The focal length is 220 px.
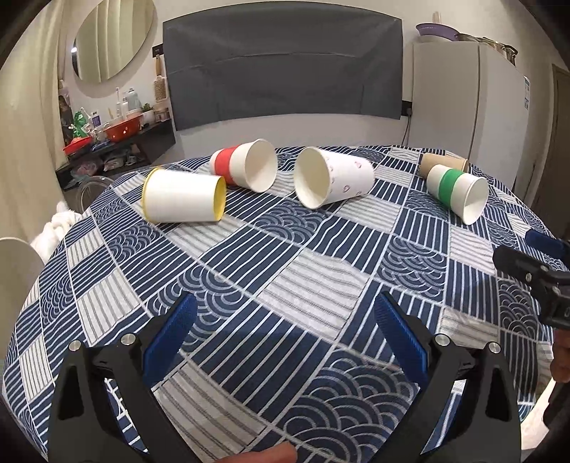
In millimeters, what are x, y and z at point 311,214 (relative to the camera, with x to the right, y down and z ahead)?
(33, -22, 266)

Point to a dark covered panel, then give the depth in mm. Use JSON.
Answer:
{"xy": [281, 71], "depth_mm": 798}

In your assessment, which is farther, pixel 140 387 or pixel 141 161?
pixel 141 161

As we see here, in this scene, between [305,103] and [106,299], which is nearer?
[106,299]

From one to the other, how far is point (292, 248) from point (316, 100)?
94.0cm

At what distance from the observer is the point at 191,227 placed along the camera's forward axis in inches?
10.06

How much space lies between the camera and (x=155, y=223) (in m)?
0.267

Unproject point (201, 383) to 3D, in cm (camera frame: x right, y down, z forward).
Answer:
(-5.6, 10.3, 11.5)

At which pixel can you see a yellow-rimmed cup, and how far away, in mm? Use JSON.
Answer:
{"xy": [182, 199], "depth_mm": 227}

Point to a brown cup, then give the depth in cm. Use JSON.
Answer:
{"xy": [442, 160], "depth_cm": 29.8}

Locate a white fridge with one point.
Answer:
(467, 103)

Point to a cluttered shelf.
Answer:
(107, 139)

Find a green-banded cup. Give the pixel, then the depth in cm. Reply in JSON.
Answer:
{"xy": [458, 192], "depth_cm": 22.5}

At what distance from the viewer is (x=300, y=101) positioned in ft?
2.932

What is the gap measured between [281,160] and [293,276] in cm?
29.1

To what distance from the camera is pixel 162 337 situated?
2.76 inches

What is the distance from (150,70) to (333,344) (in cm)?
123.2

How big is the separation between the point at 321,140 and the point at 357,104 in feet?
0.889

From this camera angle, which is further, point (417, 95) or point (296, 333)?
point (417, 95)

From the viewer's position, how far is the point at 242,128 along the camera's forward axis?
95.4 cm

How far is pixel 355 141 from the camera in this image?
1036mm

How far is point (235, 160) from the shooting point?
0.282 meters

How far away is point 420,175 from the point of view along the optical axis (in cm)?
36.6
